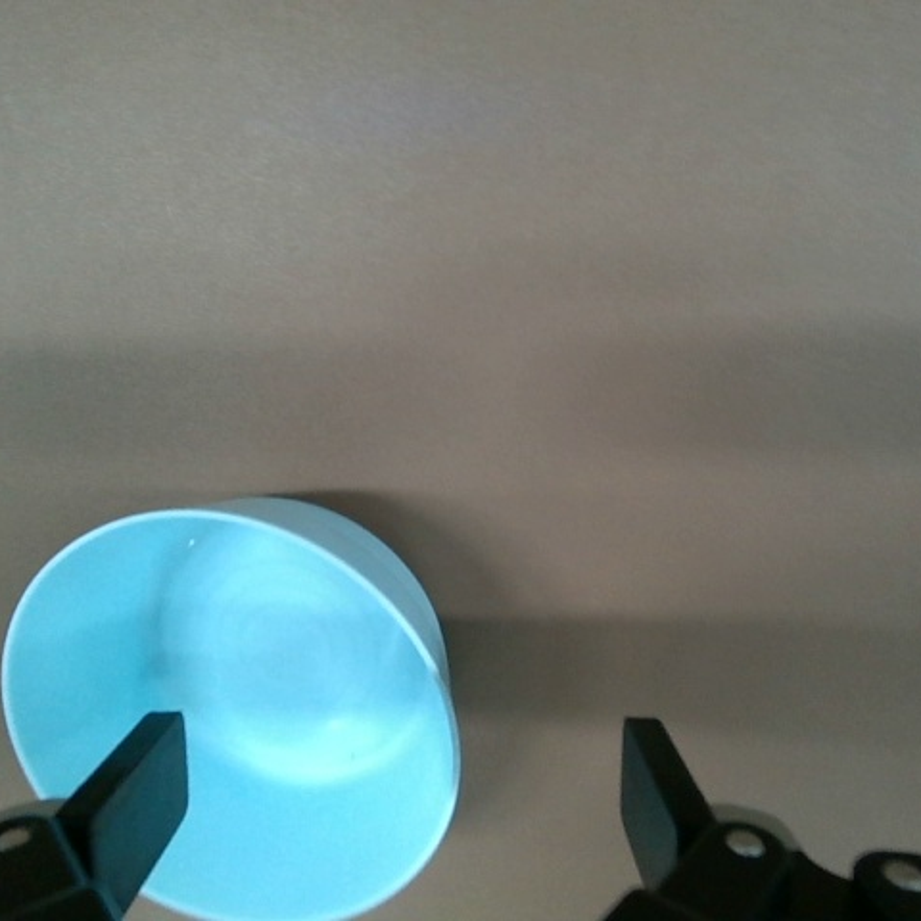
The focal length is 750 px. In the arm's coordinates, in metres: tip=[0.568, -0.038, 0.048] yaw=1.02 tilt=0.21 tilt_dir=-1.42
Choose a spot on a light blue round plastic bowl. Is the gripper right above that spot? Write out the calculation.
Light blue round plastic bowl: pixel (265, 618)
Going straight down, the gripper lands at: (447, 630)
Gap right in the picture: about -0.055 m
Gap up in the picture: about -0.001 m
Picture right, in the arm's axes = (cos(yaw), sin(yaw)) = (cos(1.02), sin(1.02)) = (0.523, 0.852)
Picture up, in the arm's axes = (-sin(yaw), cos(yaw)) = (-0.852, 0.523)
Move = gap right * picture right + gap up * picture up = -0.055 * (0.523, 0.852) + (-0.001) * (-0.852, 0.523) = (-0.028, -0.047) m
Goal = tip + move = (0.568, -0.038) + (-0.028, -0.047) = (0.540, -0.085) m
Length of the move = sqrt((-0.028)^2 + (-0.047)^2) = 0.055 m
Lined up (within 0.02 m)? 0.055 >= 0.02, so no
